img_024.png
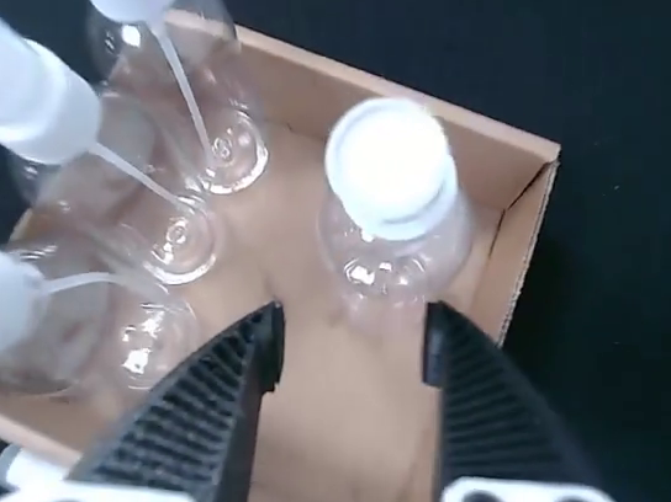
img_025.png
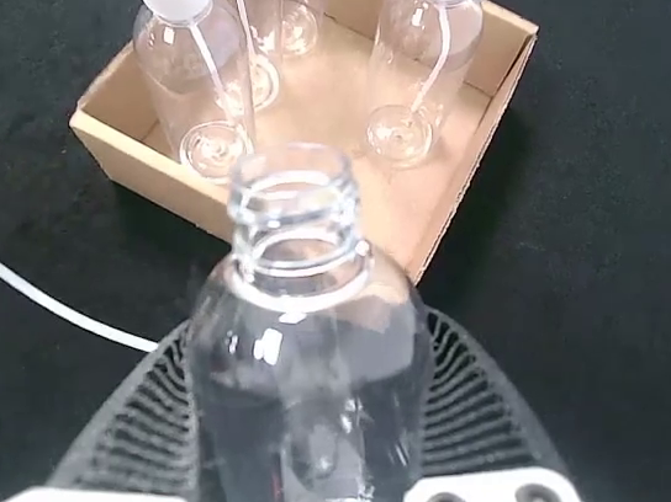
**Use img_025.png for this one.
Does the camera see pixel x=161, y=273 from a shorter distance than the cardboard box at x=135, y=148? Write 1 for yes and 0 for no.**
0

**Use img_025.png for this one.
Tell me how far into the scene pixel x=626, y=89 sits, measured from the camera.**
Approximately 12.3 inches.

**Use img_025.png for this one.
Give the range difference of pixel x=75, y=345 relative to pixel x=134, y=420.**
Approximately 6.1 inches.

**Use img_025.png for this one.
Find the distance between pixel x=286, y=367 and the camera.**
Approximately 4.0 inches.

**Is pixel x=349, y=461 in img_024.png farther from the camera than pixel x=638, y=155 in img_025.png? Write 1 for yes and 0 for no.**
0

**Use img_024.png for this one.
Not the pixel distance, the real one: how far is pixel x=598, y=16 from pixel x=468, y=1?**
Approximately 2.3 inches.

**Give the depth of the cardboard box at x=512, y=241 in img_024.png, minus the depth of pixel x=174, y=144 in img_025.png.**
-1.9 inches.

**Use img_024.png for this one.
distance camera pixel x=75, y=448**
Approximately 7.0 inches.

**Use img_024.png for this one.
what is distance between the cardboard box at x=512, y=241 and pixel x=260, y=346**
Approximately 4.7 inches.

